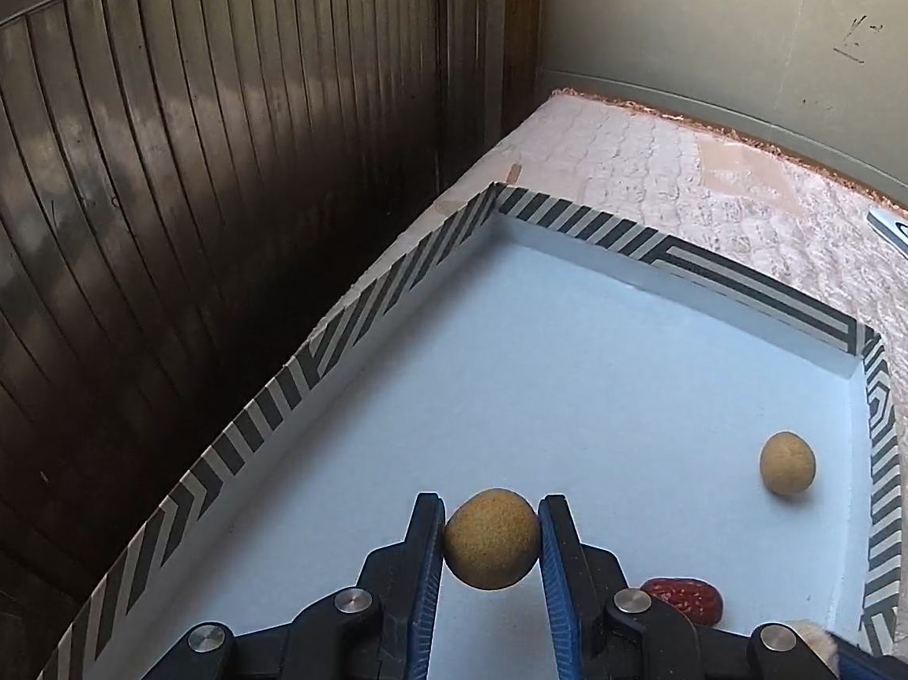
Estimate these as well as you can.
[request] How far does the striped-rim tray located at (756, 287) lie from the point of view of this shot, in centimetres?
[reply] 21 centimetres
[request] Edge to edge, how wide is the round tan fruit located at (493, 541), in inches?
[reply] 1 inch
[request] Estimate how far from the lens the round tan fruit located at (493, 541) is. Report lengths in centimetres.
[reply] 11 centimetres
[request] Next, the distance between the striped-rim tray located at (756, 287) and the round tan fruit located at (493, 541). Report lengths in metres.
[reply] 0.19 metres
